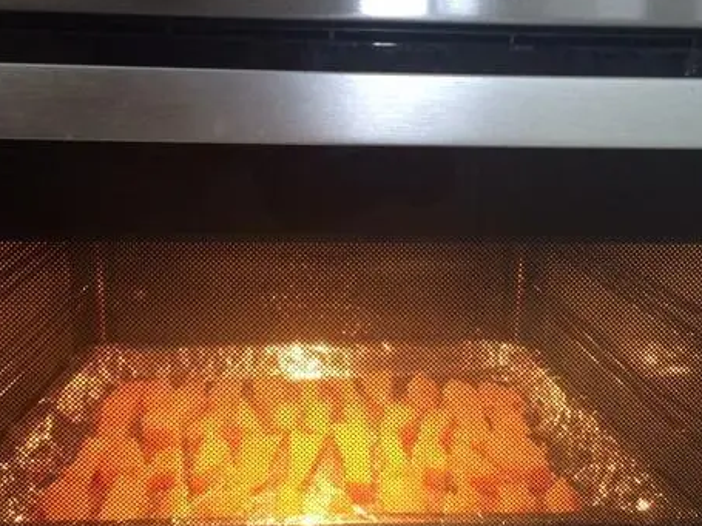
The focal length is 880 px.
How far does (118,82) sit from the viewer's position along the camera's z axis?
0.47 m

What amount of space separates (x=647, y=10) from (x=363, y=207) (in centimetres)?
20

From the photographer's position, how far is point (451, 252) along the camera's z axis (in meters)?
0.54

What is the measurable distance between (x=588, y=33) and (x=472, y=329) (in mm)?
199

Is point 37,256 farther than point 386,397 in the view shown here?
No

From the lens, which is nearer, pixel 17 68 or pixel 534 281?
pixel 17 68

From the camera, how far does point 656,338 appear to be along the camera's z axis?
58cm

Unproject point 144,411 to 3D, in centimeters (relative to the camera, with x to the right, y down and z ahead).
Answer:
(-15, 11, 63)

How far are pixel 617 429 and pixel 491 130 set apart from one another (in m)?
0.27

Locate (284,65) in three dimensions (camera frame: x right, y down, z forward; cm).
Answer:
(-4, -11, 51)

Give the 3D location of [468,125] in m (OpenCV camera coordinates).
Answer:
(0.06, -0.07, 0.48)

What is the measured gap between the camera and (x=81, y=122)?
469mm

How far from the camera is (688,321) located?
0.57 metres

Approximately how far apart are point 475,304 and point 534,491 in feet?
0.52

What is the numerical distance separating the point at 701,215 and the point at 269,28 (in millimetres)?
279

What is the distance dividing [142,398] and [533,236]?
29 cm

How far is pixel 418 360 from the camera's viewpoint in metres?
0.60

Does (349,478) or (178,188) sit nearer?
(178,188)

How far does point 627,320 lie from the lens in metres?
0.58

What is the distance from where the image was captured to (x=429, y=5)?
0.50 m

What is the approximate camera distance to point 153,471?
0.63 m
